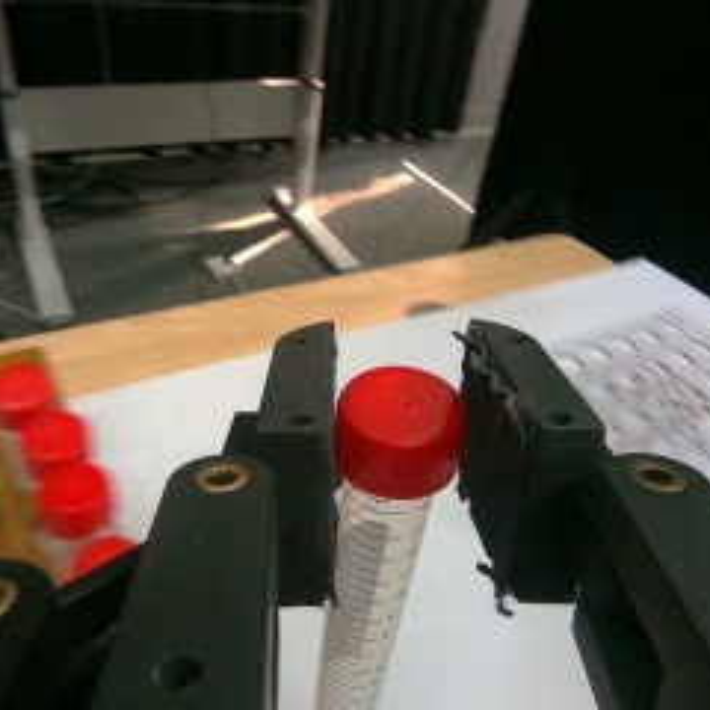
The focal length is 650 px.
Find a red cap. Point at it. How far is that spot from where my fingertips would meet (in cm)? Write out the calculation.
Where the fingertips would meet: at (395, 399), depth ≈ 11.4 cm
Red cap: at (397, 409), depth ≈ 9.4 cm
Ahead = object depth - fingertip depth = 9.4 - 11.4 = -2.0 cm
Right of the fingertips ≈ -0.1 cm
Down from the fingertips ≈ 0.0 cm
Straight-line distance = sqrt(ahead^2 + right^2 + down^2) = sqrt((-2.0)^2 + (-0.1)^2 + 0.0^2) = 2.0 cm
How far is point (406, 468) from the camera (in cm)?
9.0
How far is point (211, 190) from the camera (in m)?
2.011
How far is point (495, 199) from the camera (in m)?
1.618
